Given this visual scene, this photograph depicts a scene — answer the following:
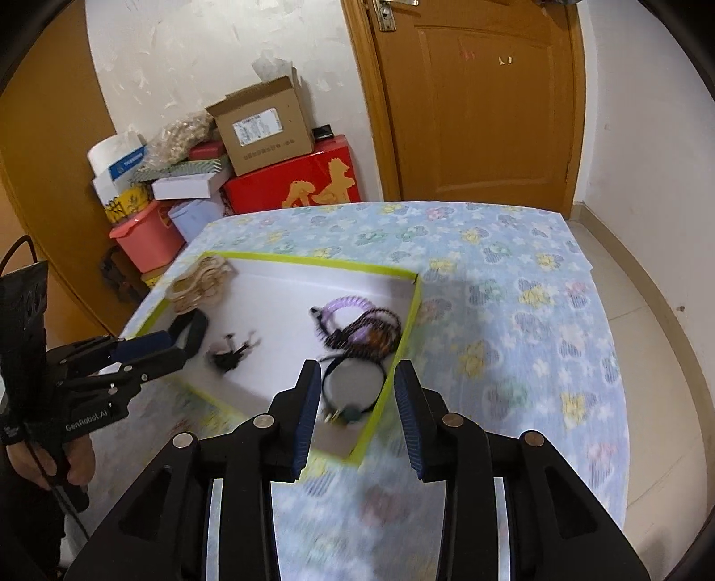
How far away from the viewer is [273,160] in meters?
0.699

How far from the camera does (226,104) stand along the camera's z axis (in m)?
0.535

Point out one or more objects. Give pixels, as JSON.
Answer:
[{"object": "beaded bracelet", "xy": [371, 331]}]

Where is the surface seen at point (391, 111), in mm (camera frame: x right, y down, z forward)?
(113, -594, 717)

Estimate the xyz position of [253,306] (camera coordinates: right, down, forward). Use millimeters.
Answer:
(-107, 7, 273)

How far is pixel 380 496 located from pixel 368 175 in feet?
3.170

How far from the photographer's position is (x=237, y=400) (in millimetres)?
201

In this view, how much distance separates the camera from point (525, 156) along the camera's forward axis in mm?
810

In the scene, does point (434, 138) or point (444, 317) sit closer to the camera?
point (444, 317)

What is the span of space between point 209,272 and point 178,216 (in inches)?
22.87

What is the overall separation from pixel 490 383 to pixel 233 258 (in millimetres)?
296

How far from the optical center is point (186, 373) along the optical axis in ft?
0.751

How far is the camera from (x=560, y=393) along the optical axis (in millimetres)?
149

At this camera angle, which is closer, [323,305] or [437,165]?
[323,305]

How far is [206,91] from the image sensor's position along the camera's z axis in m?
0.613

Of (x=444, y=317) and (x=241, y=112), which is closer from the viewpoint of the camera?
(x=444, y=317)

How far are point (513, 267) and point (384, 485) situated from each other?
222 mm

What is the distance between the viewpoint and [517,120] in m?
0.706
